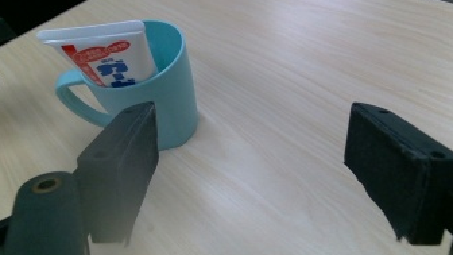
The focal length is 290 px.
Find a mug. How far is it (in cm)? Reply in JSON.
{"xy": [167, 89], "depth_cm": 23.5}
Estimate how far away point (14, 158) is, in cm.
30.7
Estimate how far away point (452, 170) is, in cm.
6.5
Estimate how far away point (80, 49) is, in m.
0.187
